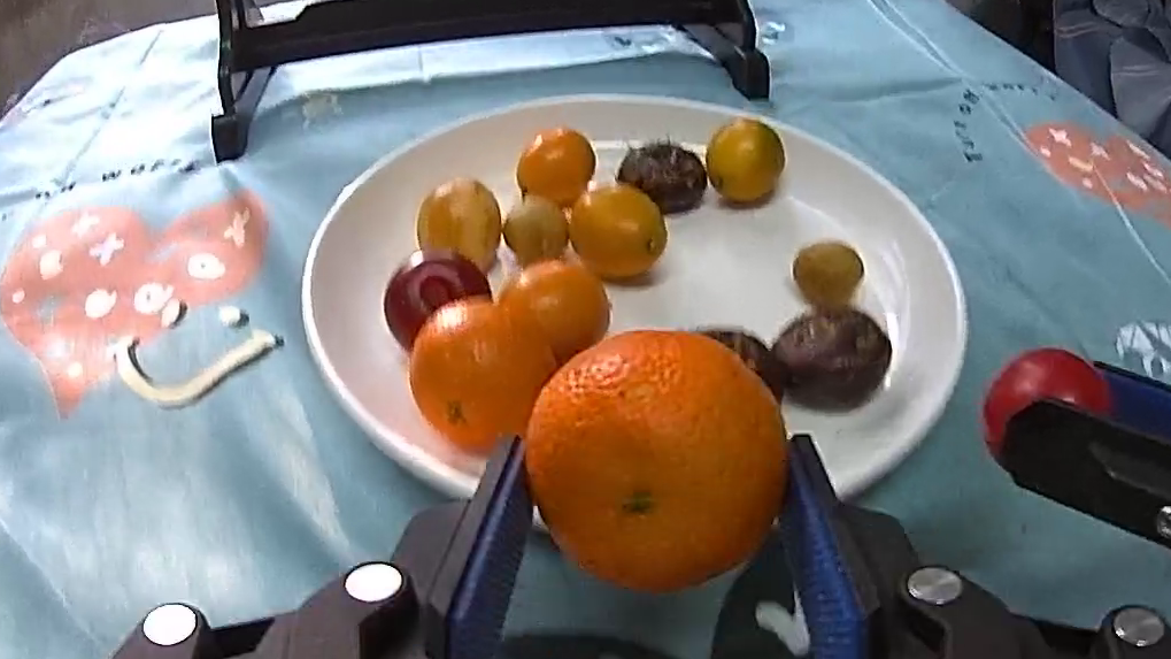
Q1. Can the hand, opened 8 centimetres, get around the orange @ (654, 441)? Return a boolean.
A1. true

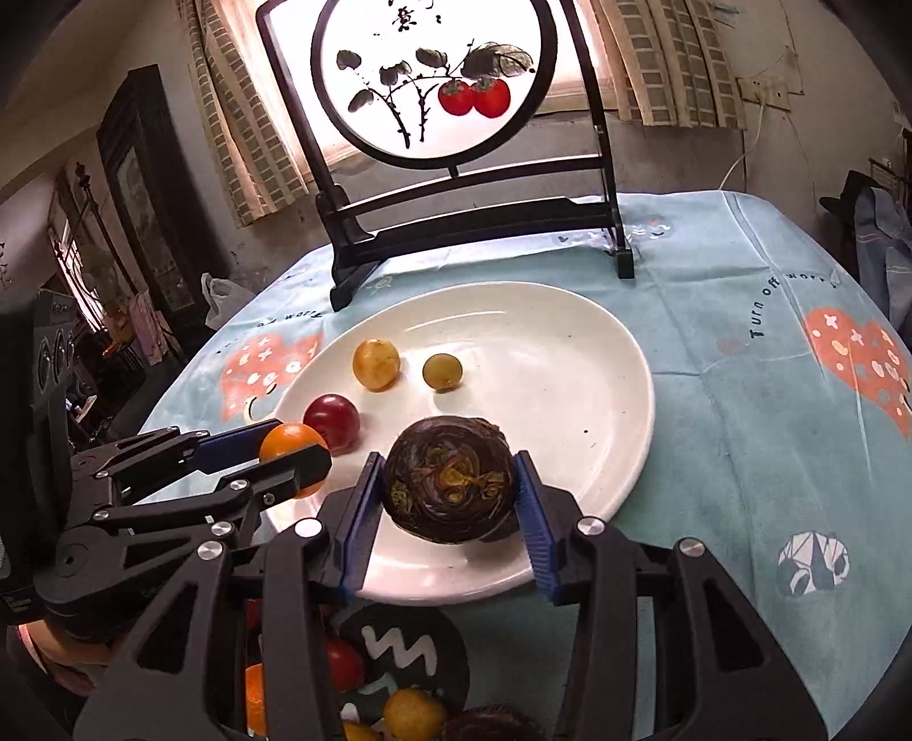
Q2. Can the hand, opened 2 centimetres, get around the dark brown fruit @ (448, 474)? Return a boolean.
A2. false

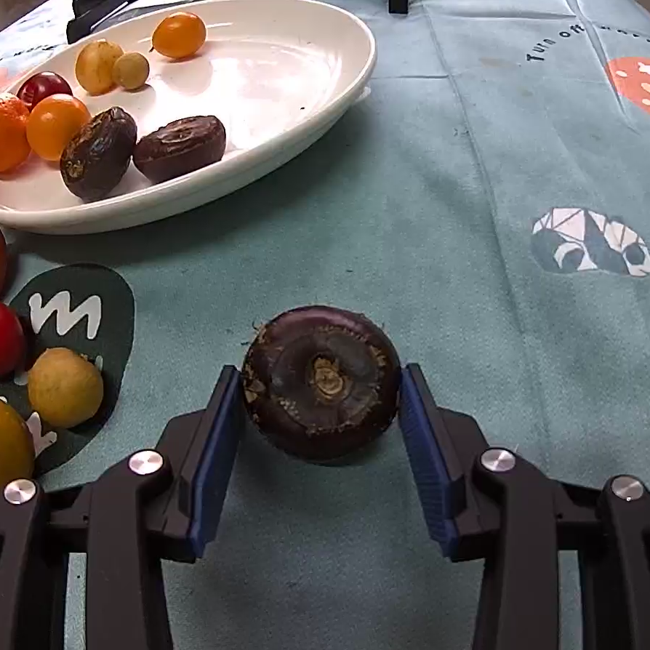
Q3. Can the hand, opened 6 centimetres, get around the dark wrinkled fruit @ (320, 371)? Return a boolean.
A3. true

